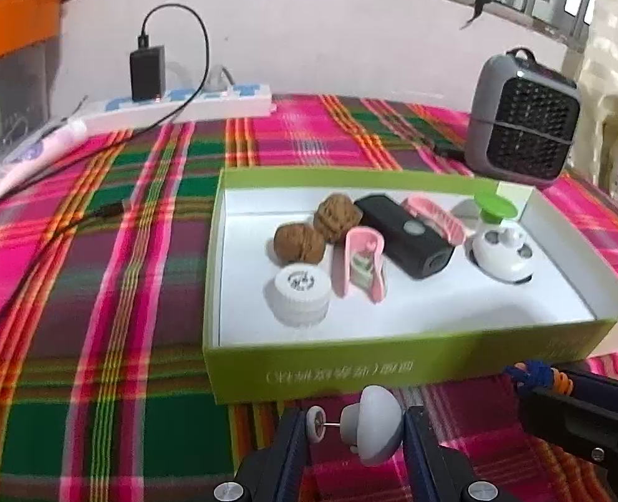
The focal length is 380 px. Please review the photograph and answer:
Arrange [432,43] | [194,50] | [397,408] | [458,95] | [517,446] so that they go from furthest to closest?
[458,95] → [432,43] → [194,50] → [517,446] → [397,408]

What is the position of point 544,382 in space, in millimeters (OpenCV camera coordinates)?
(87, 46, 116)

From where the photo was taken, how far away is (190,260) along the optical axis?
8.48 inches

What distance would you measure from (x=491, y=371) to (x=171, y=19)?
0.597m

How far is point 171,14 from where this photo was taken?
0.472 meters

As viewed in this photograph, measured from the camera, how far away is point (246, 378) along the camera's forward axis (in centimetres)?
13.2

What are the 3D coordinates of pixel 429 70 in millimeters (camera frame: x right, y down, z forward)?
(193, -318, 586)

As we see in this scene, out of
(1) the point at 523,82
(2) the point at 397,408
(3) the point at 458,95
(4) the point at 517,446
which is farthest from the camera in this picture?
(3) the point at 458,95

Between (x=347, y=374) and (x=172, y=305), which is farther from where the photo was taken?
(x=172, y=305)

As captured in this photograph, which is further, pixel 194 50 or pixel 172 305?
pixel 194 50

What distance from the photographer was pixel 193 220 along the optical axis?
0.247 m

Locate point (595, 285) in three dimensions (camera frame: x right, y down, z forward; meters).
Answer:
(0.189, 0.015, 0.203)

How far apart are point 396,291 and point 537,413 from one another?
0.107 meters

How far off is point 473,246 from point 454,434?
13.4 centimetres

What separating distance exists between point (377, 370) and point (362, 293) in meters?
0.065

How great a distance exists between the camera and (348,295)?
199 millimetres

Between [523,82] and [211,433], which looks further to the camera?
[523,82]

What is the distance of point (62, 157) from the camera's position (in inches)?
13.40

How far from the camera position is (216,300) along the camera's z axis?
17.5 cm

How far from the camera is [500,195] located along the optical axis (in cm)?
25.3

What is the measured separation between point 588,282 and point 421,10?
0.520 m

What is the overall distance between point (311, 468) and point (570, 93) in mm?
381

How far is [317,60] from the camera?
557 millimetres
